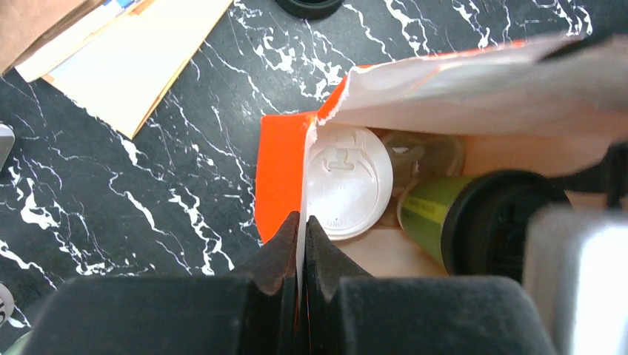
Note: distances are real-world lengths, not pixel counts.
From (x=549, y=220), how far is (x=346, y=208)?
0.432 ft

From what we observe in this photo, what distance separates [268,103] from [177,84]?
97 millimetres

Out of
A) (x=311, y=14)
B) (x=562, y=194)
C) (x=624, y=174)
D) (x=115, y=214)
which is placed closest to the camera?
(x=624, y=174)

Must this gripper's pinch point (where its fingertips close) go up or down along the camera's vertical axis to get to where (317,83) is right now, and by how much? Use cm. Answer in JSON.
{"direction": "up", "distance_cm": 12.4}

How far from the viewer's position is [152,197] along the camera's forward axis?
35.4 centimetres

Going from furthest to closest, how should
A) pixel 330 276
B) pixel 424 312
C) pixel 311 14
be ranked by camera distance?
pixel 311 14 → pixel 330 276 → pixel 424 312

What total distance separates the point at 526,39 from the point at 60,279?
23.69 inches

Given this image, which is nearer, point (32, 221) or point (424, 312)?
point (424, 312)

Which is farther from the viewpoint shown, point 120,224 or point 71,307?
point 120,224

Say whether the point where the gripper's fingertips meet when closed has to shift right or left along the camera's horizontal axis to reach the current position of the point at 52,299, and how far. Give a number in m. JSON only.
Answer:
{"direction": "left", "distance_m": 0.023}

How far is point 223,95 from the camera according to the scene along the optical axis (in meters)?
0.343

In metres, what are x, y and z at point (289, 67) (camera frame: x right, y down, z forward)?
(-0.020, -0.122, 0.344)

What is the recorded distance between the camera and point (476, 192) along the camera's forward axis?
0.196m

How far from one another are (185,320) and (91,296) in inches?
0.40

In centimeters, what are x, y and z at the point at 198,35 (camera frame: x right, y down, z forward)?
(-11.2, -14.8, 32.6)

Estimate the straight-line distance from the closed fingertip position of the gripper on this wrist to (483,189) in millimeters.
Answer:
120

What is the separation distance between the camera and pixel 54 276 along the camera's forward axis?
35.8 centimetres

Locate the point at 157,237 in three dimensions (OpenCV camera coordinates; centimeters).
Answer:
(-17.1, 6.5, 36.2)

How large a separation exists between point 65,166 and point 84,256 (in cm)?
10.3

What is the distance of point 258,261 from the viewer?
3.47 inches

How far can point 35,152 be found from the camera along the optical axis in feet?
1.092

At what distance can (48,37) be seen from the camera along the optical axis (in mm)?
287

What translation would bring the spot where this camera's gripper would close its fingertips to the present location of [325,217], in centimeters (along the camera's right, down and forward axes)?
(1.3, 0.5, 4.3)

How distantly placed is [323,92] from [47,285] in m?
0.381

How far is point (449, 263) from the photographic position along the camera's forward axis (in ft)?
0.667

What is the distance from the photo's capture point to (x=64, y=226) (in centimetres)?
34.9

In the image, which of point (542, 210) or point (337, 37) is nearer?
point (542, 210)
